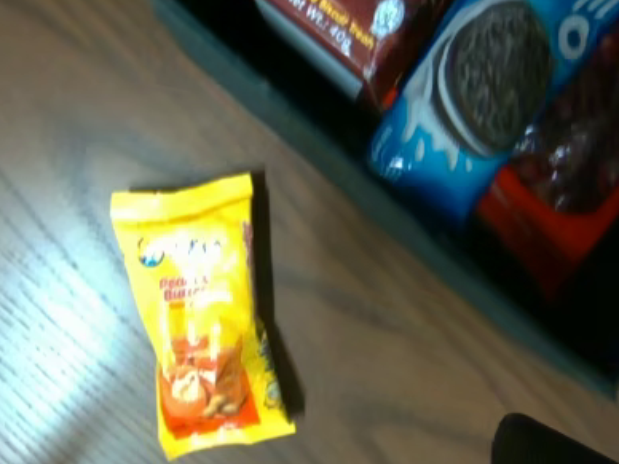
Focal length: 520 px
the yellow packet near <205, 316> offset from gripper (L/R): Left by 0.014 m.
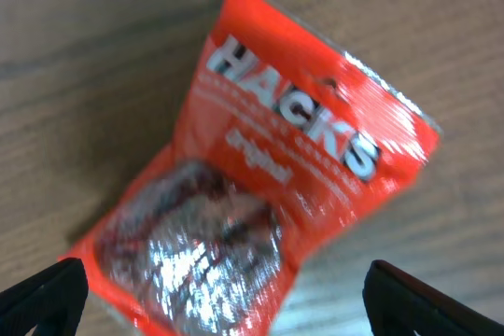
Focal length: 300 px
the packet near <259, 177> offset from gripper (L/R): Right by 0.016 m.
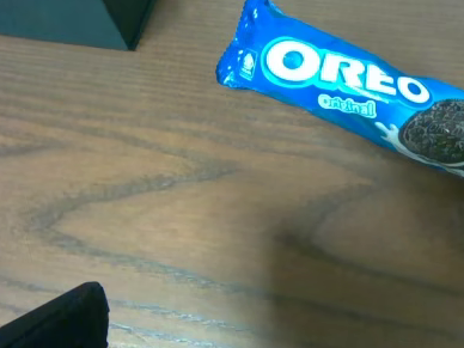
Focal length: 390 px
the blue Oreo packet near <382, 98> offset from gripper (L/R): Right by 0.045 m.
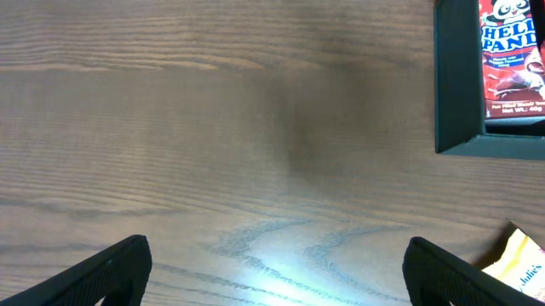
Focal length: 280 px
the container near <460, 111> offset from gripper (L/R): Right by 0.173 m.
